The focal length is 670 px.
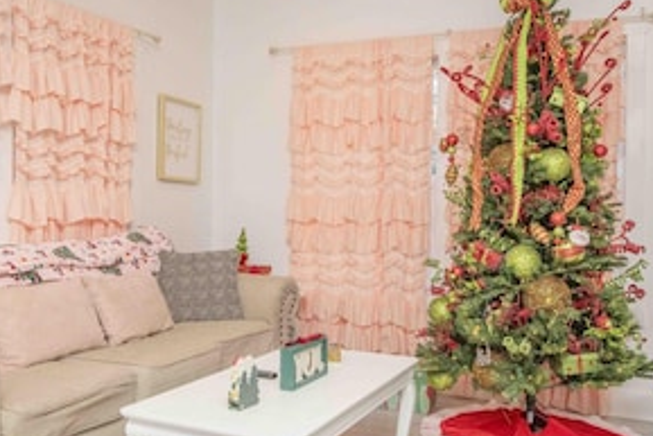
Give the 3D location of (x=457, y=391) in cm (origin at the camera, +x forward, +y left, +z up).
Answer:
(409, -77, -105)

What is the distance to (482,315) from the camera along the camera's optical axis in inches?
126

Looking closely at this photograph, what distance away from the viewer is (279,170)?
4.60 meters

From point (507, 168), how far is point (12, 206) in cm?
240

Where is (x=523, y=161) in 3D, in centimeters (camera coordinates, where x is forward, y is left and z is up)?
(317, -89, 26)

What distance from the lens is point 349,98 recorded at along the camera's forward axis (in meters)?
4.33

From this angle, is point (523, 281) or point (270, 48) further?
point (270, 48)

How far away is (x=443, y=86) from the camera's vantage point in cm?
416

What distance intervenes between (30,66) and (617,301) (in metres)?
2.99

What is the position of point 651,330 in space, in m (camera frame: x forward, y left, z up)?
(3.78, -1.74, -0.61)

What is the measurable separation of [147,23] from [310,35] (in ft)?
3.59

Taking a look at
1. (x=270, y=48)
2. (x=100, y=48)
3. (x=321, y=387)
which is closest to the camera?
(x=321, y=387)

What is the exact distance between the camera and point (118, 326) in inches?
120

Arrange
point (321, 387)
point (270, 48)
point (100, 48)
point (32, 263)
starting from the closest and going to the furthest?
point (321, 387), point (32, 263), point (100, 48), point (270, 48)

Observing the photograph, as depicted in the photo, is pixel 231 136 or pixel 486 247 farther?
pixel 231 136

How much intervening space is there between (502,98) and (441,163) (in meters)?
0.94

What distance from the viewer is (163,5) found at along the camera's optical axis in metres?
4.26

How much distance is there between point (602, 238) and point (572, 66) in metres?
0.83

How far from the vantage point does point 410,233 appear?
13.7ft

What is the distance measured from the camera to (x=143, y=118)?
410 centimetres

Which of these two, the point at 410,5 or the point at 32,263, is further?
the point at 410,5

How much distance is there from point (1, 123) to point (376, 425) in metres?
2.44

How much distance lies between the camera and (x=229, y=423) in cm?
195
